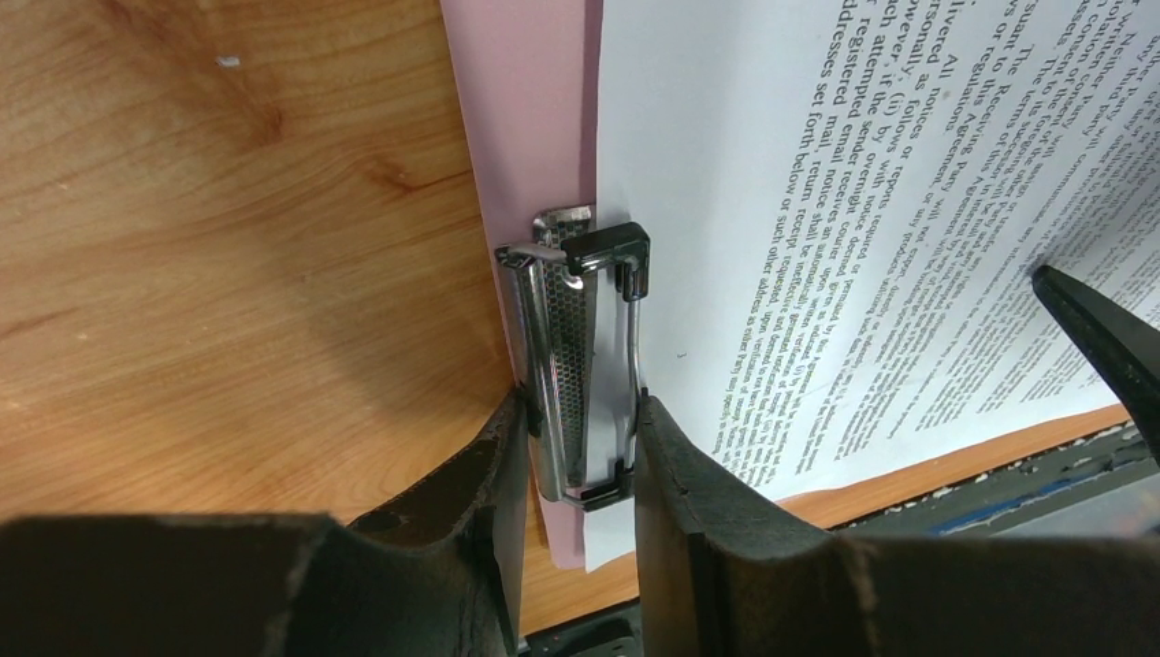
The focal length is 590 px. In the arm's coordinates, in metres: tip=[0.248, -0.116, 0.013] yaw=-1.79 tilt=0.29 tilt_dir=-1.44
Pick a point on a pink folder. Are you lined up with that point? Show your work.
Pink folder: at (525, 41)
Going straight down, the gripper lands at: (585, 403)
Gap right in the image ≈ -0.009 m
Gap up in the image ≈ 0.087 m
Image right, in the arm's axes = (cos(yaw), sin(yaw)) = (cos(-1.79), sin(-1.79)) = (-0.217, -0.976)
Image up, in the arm's axes = (-sin(yaw), cos(yaw)) = (0.976, -0.217)
Move = gap right × image right + gap up × image up = -0.009 × (-0.217, -0.976) + 0.087 × (0.976, -0.217) = (0.087, -0.010) m
Target = tip + move = (0.248, -0.116) + (0.087, -0.010) = (0.335, -0.126) m
Length of the move = √(0.087² + (-0.010)²) = 0.088 m
Lined up (within 0.02 m)? 0.088 ≥ 0.02, so no
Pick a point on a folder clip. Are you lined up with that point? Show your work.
Folder clip: at (549, 266)
Going straight down, the gripper lands at: (585, 403)
Gap right in the image ≈ -0.008 m
Gap up in the image ≈ 0.048 m
Image right, in the arm's axes = (cos(yaw), sin(yaw)) = (cos(-1.79), sin(-1.79)) = (-0.217, -0.976)
Image up, in the arm's axes = (-sin(yaw), cos(yaw)) = (0.976, -0.217)
Move = gap right × image right + gap up × image up = -0.008 × (-0.217, -0.976) + 0.048 × (0.976, -0.217) = (0.049, -0.003) m
Target = tip + move = (0.248, -0.116) + (0.049, -0.003) = (0.297, -0.119) m
Length of the move = √(0.049² + (-0.003)²) = 0.049 m
Lined up (within 0.02 m)? 0.049 ≥ 0.02, so no
